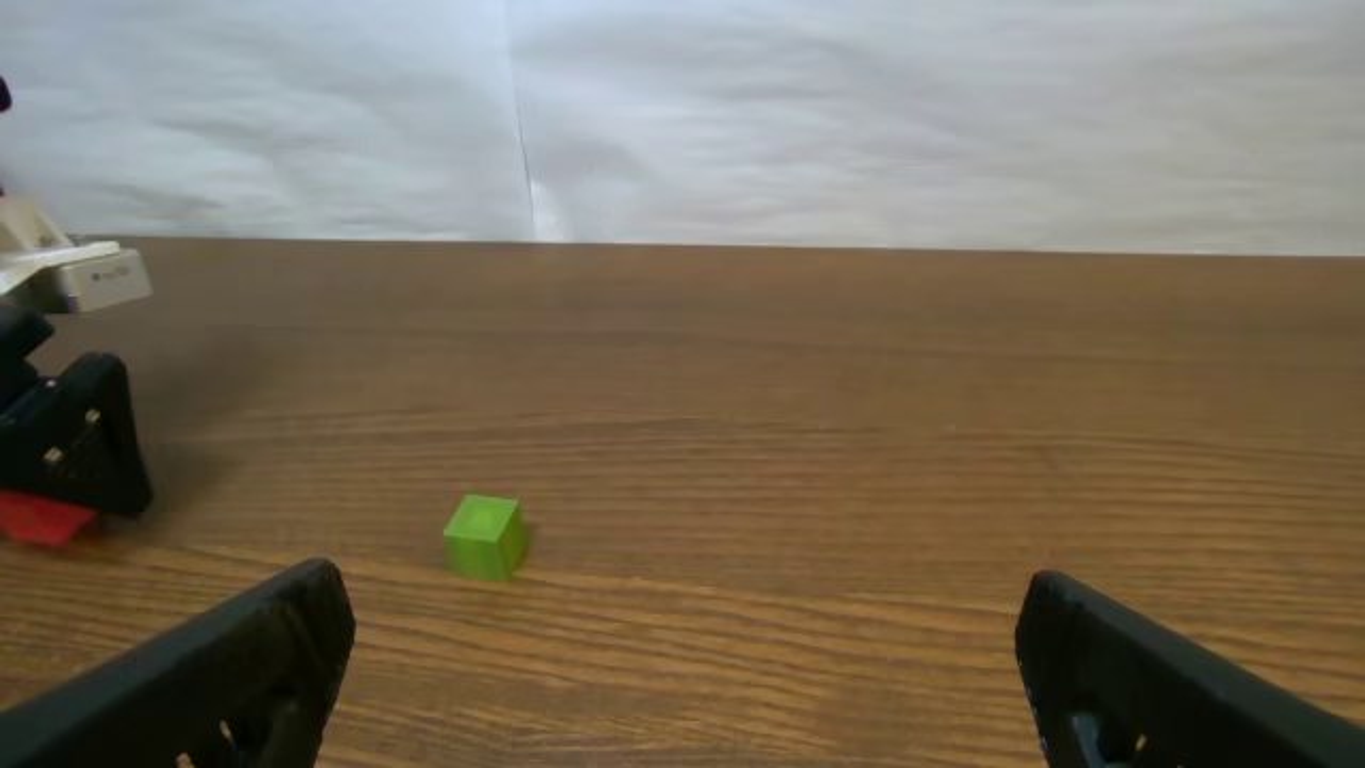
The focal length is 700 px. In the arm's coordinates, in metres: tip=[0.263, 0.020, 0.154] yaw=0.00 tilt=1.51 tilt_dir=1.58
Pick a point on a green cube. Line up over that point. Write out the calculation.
Green cube: at (485, 536)
Spot straight below the gripper: below the image
Error right in the image ≈ -0.097 m
Error up in the image ≈ 0.162 m
Image right, in the arm's axes = (cos(yaw), sin(yaw)) = (cos(0.00), sin(0.00)) = (1.000, 0.000)
Image up, in the arm's axes = (-sin(yaw), cos(yaw)) = (0.000, 1.000)
Move = error right * image right + error up * image up = -0.097 * (1.000, 0.000) + 0.162 * (0.000, 1.000) = (-0.097, 0.162) m
Target = tip + move = (0.263, 0.020) + (-0.097, 0.162) = (0.166, 0.182) m
Length of the move = sqrt((-0.097)^2 + 0.162^2) = 0.189 m
Lined up before the move (within 0.02 m)? 0.189 >= 0.02, so no
